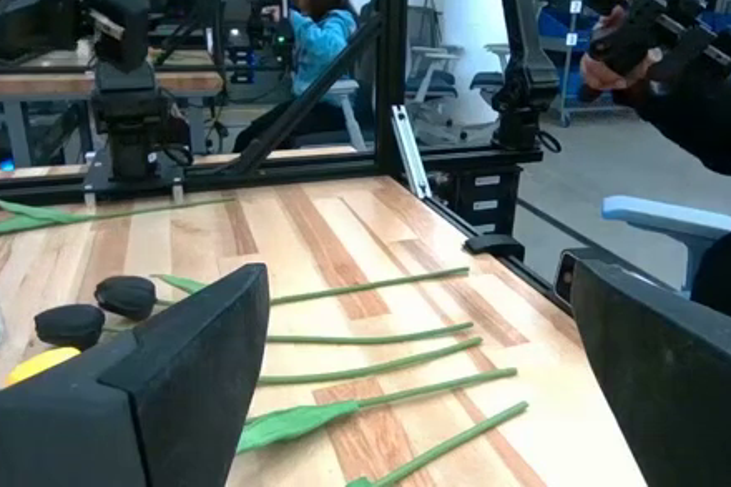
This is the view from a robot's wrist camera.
[request] In this image, is the leaf seen at (286, 423) less than 20 inches from the tips of the fingers?
[reply] Yes.
